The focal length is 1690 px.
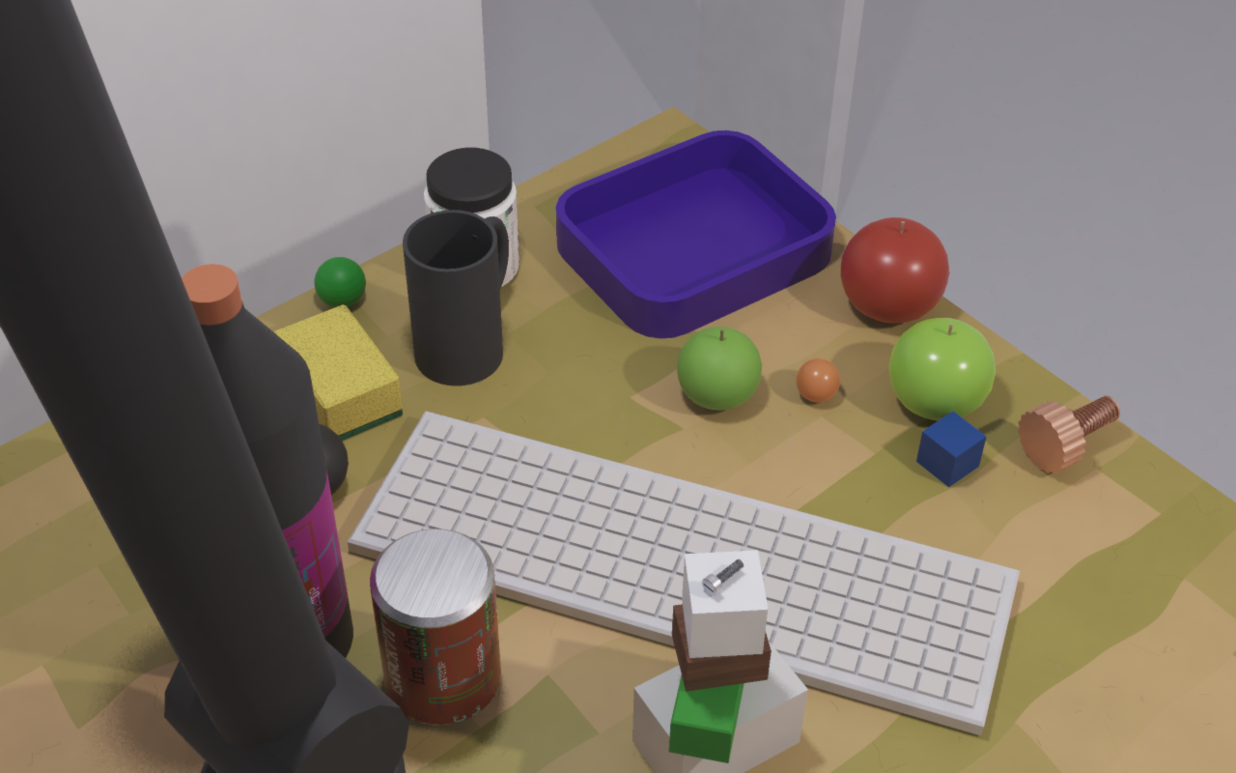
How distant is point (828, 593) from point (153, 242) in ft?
1.96

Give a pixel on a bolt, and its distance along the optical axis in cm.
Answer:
(1062, 431), 117.8 cm

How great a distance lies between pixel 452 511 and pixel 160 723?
0.24 meters

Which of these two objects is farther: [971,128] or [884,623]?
[971,128]

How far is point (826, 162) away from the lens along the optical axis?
8.611 ft

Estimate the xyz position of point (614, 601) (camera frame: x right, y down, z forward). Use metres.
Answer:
(-0.002, 0.140, 1.105)

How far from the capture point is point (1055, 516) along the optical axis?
3.878 ft

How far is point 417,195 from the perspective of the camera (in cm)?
181.6

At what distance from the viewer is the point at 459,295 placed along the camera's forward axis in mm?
1200

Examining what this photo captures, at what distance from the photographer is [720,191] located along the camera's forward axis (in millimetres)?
1423

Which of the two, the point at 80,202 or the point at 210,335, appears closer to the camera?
the point at 80,202

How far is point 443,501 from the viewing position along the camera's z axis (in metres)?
1.16

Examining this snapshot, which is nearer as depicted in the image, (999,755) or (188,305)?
(188,305)

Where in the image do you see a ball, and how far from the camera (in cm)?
(818, 380), 123.4 cm

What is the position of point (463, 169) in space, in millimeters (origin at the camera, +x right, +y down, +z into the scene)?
(-117, -165, 1287)

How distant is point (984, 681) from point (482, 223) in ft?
1.56

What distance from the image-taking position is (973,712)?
1052 mm

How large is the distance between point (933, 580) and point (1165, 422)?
1481 millimetres

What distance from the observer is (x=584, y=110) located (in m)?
2.99
